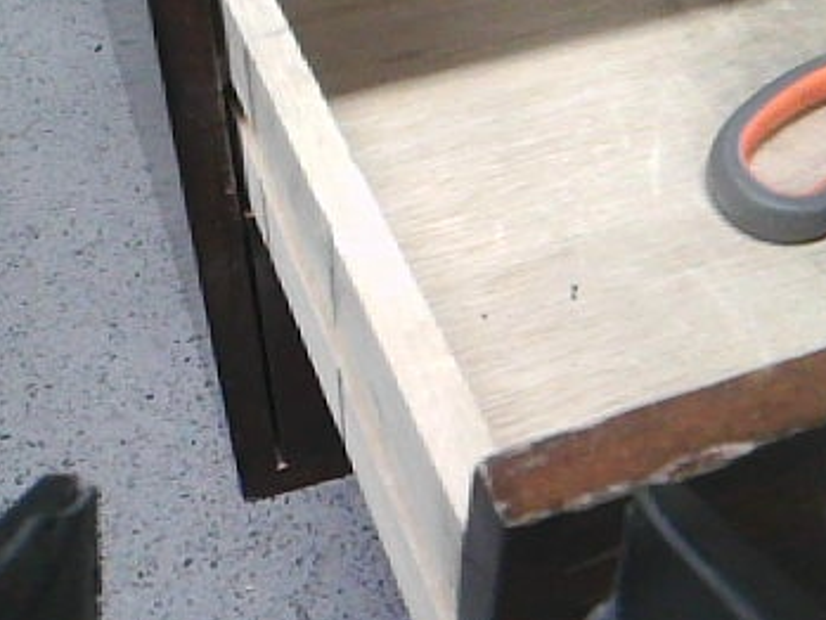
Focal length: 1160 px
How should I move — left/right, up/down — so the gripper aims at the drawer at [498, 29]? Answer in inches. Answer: Slide 1.5 inches to the right and 0.6 inches up.
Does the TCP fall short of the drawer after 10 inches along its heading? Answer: No.
